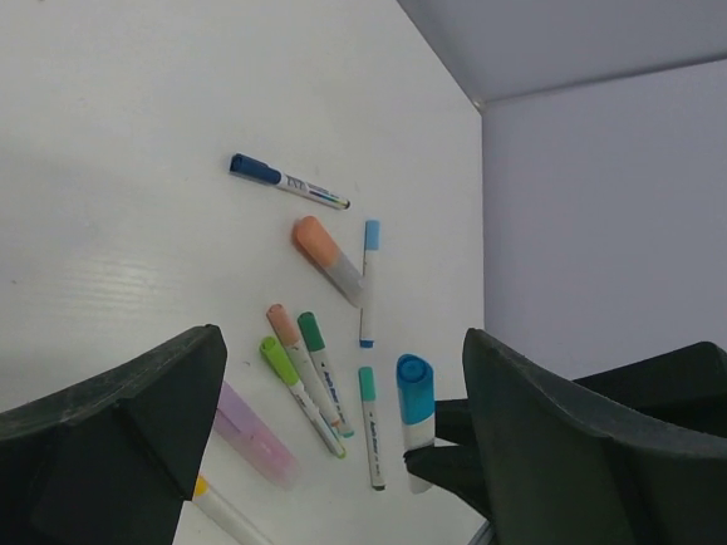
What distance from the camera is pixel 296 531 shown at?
1.179ft

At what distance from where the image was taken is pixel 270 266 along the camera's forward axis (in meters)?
0.348

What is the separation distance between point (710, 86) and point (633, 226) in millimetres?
235

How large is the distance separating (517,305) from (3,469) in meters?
0.873

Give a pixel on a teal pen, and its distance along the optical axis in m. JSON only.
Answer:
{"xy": [369, 422], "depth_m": 0.458}

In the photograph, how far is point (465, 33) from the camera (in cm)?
71.5

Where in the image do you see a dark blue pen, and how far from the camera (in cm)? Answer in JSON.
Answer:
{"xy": [283, 180], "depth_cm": 34.9}

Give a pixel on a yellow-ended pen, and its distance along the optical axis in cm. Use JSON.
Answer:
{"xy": [232, 519], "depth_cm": 29.5}

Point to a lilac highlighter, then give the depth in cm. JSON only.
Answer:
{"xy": [251, 431], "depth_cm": 30.1}

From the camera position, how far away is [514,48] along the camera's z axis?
0.753m

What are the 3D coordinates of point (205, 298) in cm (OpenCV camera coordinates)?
(-9.5, 1.6, 29.3)

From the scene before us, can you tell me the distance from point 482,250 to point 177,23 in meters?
0.655

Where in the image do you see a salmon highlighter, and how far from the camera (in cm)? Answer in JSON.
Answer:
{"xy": [327, 258], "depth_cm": 38.4}

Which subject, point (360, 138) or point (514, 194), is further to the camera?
point (514, 194)

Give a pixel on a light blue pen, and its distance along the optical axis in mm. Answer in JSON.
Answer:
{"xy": [369, 284], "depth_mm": 467}

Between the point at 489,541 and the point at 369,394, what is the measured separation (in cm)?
50.2

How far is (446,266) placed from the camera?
67.6 centimetres

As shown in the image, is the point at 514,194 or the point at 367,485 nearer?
the point at 367,485

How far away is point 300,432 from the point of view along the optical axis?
1.211 feet

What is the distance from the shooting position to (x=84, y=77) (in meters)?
0.232

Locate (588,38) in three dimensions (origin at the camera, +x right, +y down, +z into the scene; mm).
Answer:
(330, -344, 726)

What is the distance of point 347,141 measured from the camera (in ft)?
1.483
